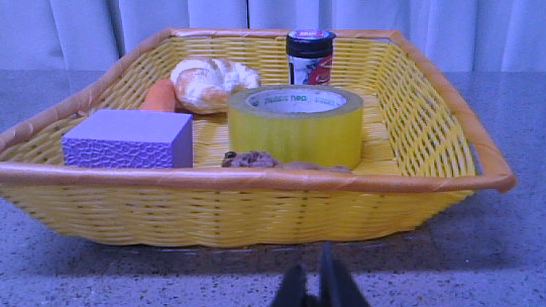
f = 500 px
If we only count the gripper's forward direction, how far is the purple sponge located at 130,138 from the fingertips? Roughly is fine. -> Roughly 17 centimetres.
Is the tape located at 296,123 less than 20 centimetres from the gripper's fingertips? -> Nope.
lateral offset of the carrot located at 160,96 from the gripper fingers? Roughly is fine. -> 14 centimetres left.
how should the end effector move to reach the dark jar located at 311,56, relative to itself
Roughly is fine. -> 0 centimetres left; 0 centimetres up; 40 centimetres forward.
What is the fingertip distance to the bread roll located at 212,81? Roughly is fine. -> Roughly 41 centimetres.
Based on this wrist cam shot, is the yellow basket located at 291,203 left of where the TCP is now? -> Yep.
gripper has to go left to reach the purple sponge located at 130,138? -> Yep.
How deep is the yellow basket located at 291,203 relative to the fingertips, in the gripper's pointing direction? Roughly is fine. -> Roughly 14 centimetres.
